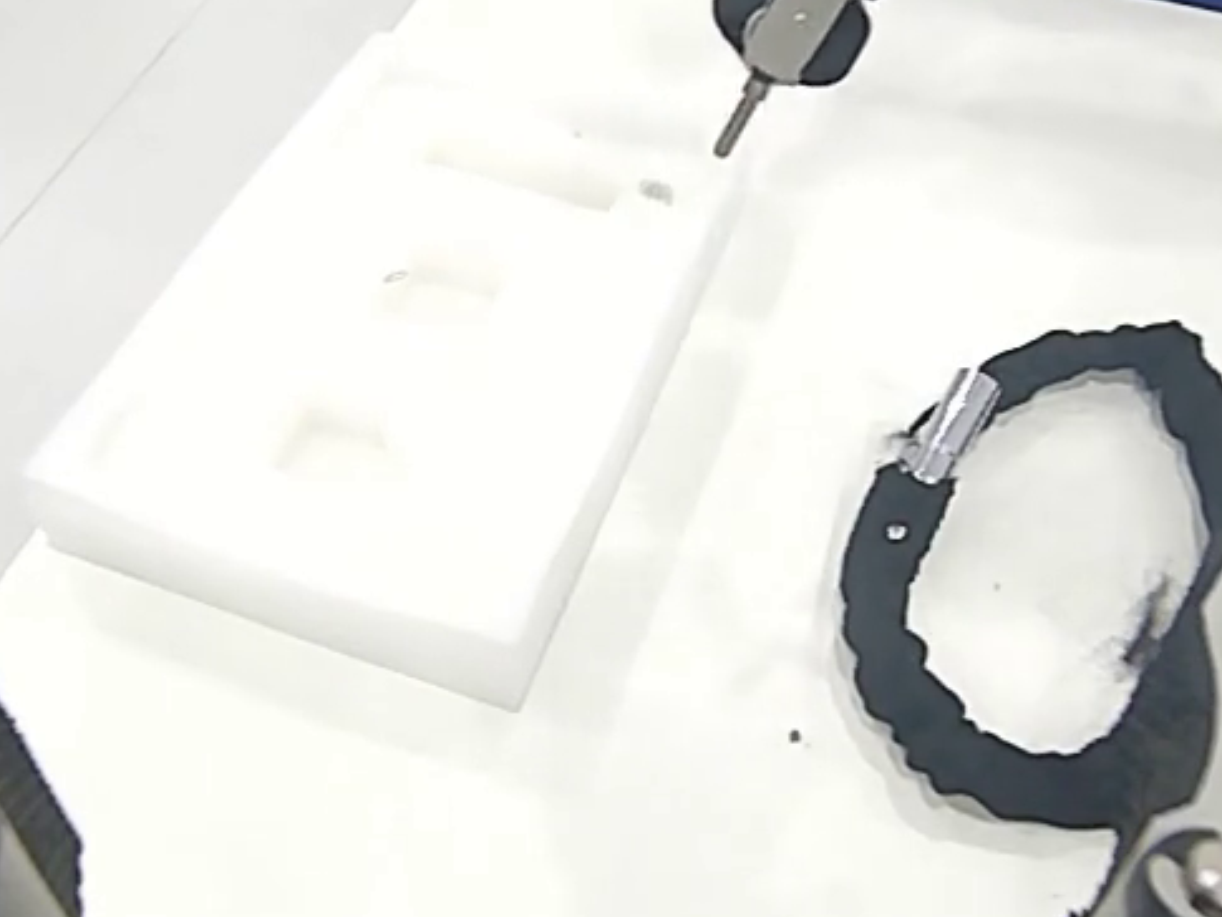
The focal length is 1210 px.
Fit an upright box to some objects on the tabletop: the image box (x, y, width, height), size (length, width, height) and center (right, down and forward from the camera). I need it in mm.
1. white foam block: [28, 38, 708, 670]; [288, 205, 41]; [-78, -49, 512] mm

